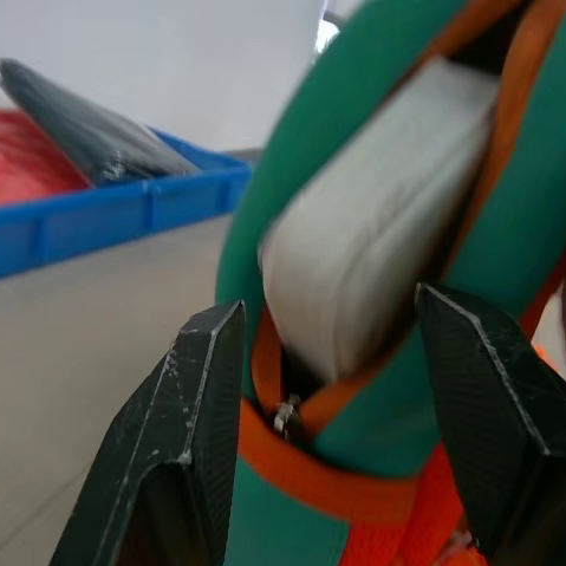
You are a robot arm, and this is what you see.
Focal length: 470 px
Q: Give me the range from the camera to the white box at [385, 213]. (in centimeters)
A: Roughly 9.2 cm from the viewpoint.
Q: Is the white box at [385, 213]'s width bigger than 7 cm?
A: No
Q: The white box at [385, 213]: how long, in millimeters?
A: 72 mm or so.
